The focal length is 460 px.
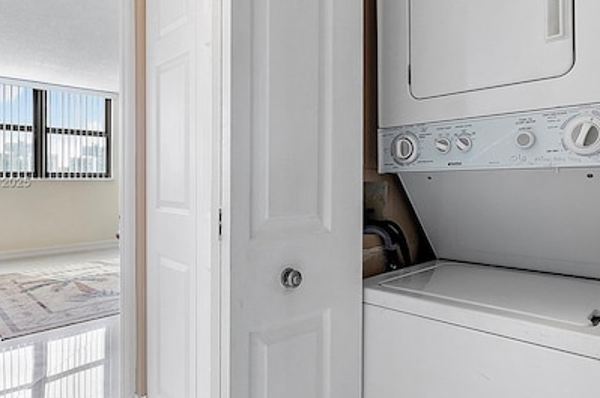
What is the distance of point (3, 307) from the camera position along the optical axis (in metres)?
4.36

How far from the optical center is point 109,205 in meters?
8.07

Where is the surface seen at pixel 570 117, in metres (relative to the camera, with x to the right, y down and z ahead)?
(0.64, -0.19, 1.04)

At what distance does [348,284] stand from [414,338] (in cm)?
23

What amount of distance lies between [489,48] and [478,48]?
30 millimetres

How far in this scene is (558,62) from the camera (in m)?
1.05

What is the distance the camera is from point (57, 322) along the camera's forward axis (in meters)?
3.92

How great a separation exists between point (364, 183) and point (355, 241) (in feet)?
0.95

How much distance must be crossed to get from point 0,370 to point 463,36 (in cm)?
331

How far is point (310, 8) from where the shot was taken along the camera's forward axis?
1.21m

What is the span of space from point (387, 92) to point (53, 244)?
7.28 m

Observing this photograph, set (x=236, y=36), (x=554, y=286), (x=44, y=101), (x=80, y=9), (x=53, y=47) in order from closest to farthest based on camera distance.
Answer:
1. (x=236, y=36)
2. (x=554, y=286)
3. (x=80, y=9)
4. (x=53, y=47)
5. (x=44, y=101)

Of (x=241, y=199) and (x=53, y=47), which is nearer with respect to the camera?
(x=241, y=199)

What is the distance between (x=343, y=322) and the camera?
1304 millimetres

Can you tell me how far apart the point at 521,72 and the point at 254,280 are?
84 centimetres

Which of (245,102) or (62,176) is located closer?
(245,102)

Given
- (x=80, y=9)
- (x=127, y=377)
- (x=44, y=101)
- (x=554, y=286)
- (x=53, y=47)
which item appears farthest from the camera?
(x=44, y=101)

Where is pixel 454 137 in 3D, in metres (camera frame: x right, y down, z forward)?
(0.44, -0.17, 1.26)

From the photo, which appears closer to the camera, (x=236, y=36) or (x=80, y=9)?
(x=236, y=36)

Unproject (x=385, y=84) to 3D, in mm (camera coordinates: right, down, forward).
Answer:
(277, -367, 1437)

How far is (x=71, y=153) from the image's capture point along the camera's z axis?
762 centimetres

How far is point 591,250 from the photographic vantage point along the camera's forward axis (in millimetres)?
1306

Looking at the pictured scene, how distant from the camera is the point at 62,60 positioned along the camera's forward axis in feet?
18.1
